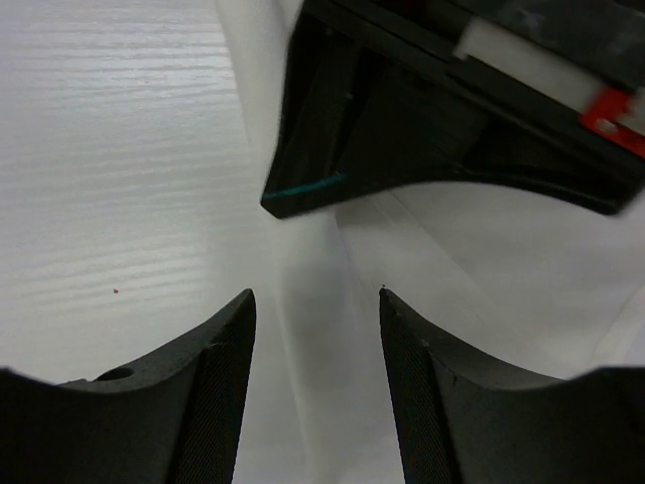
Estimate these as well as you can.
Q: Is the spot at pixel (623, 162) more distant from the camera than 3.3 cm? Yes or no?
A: Yes
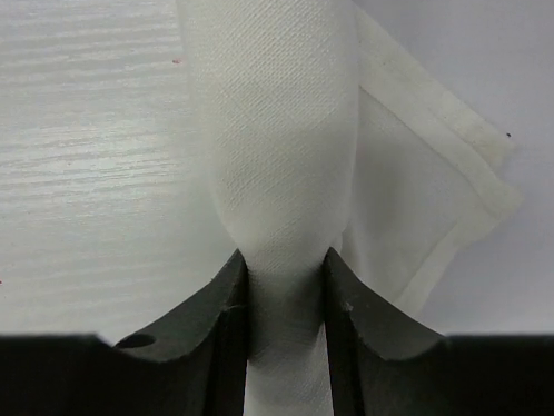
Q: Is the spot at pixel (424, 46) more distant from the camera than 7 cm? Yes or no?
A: Yes
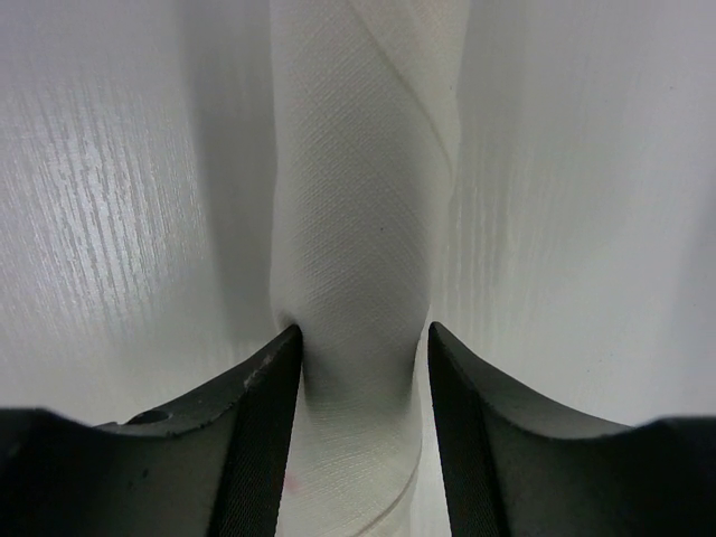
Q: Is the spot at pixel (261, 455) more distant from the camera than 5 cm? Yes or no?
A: Yes
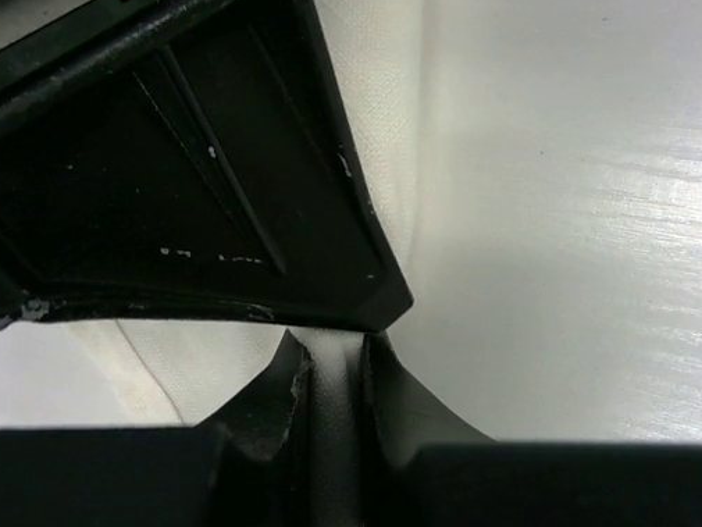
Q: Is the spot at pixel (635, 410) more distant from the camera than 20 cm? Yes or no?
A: No
